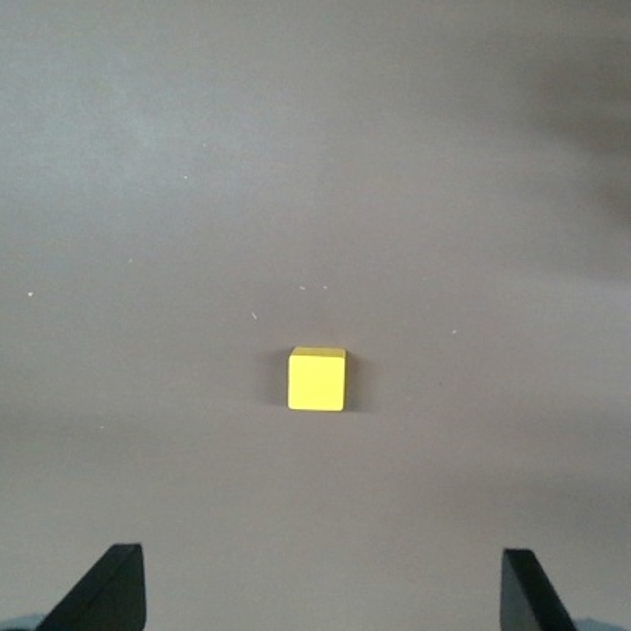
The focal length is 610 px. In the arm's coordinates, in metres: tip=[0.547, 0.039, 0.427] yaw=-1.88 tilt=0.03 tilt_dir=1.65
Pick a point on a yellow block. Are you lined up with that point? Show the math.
Yellow block: at (317, 378)
Going straight down, the gripper lands at: (367, 346)
Error right in the picture: about -0.045 m
Error up in the picture: about -0.022 m
Picture right, in the arm's axes = (cos(yaw), sin(yaw)) = (cos(-1.88), sin(-1.88)) = (-0.304, -0.953)
Picture up, in the arm's axes = (-sin(yaw), cos(yaw)) = (0.953, -0.304)
Move = error right * picture right + error up * picture up = -0.045 * (-0.304, -0.953) + (-0.022) * (0.953, -0.304) = (-0.007, 0.050) m
New position = tip + move = (0.547, 0.039) + (-0.007, 0.050) = (0.540, 0.089) m
Length of the move = sqrt((-0.007)^2 + 0.050^2) = 0.050 m
Lined up (within 0.02 m)? 0.050 >= 0.02, so no
